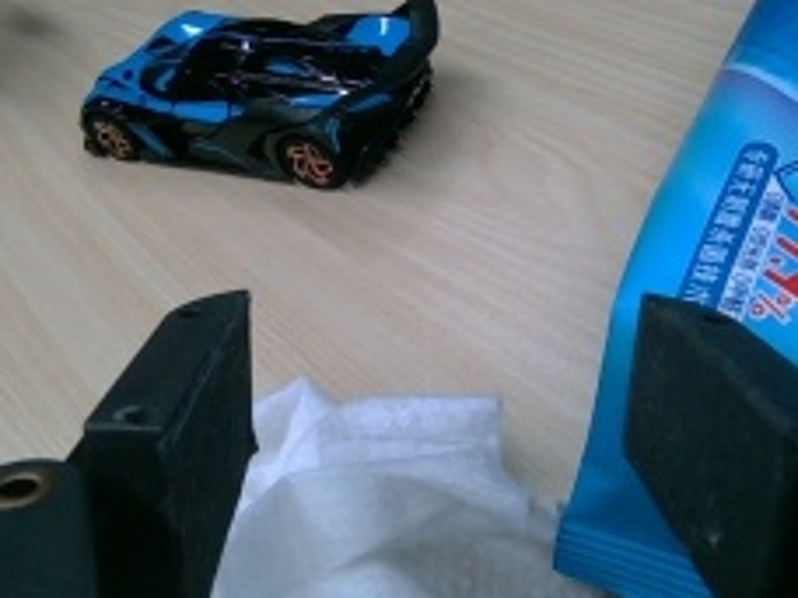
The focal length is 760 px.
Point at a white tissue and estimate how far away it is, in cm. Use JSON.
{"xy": [390, 540], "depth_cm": 15.4}
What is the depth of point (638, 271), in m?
0.123
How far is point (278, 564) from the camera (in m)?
0.155
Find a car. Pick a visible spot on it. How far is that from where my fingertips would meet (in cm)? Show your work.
Where the fingertips would meet: pixel (426, 334), depth: about 11.2 cm
Car: pixel (278, 99), depth: about 24.9 cm
Forward = object depth - fingertip depth = 24.9 - 11.2 = 13.7 cm
Right of the fingertips: about -3.8 cm
Down from the fingertips: about -6.9 cm
Total distance = sqrt(forward^2 + right^2 + down^2) = sqrt(13.7^2 + (-3.8)^2 + (-6.9)^2) = 15.8 cm
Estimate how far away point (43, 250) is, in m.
0.269
